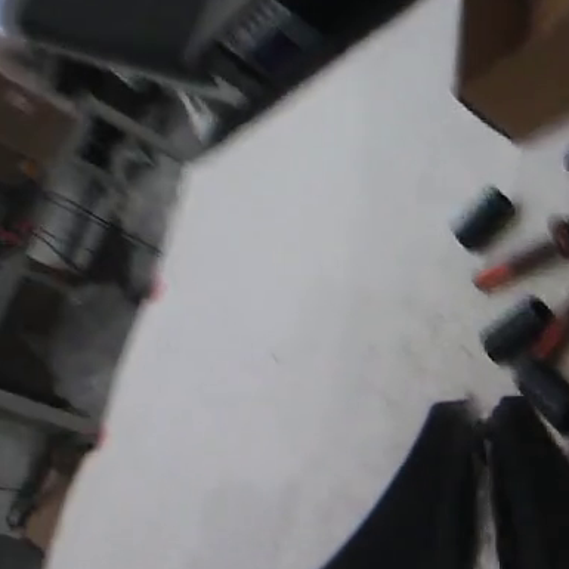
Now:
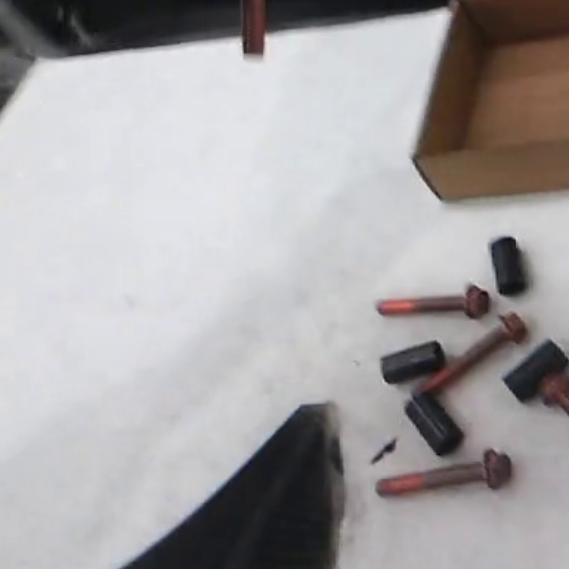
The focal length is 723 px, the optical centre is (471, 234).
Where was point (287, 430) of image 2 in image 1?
on the gripper
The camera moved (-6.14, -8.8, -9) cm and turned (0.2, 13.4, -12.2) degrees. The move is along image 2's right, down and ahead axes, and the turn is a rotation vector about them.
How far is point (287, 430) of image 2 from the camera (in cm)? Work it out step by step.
Match in image 1: it moves with the camera, so can't triangulate
Depth ≈ 10.7 cm
